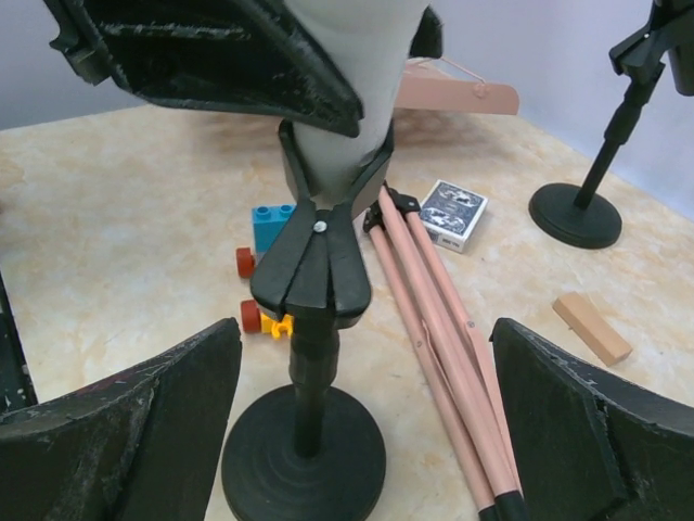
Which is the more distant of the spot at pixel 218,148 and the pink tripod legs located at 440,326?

The spot at pixel 218,148, it's more distant.

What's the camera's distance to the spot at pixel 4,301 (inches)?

I'd estimate 15.9 inches.

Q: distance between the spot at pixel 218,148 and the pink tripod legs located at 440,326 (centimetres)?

Approximately 37.5 centimetres.

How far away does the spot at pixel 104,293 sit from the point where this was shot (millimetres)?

About 415 millimetres.

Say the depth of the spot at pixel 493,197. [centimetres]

57.1 centimetres.

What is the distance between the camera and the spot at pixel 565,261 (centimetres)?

Its depth is about 49.5 centimetres.

